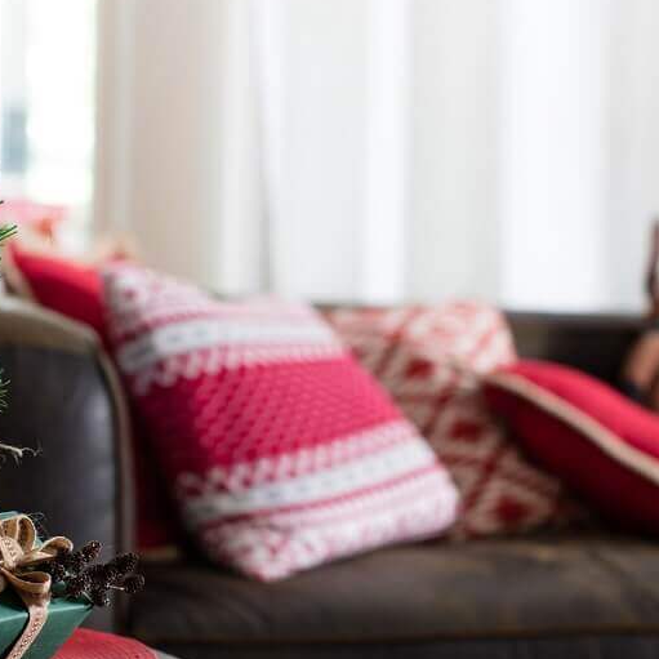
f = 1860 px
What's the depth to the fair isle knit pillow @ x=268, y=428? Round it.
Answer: 1.9 meters.
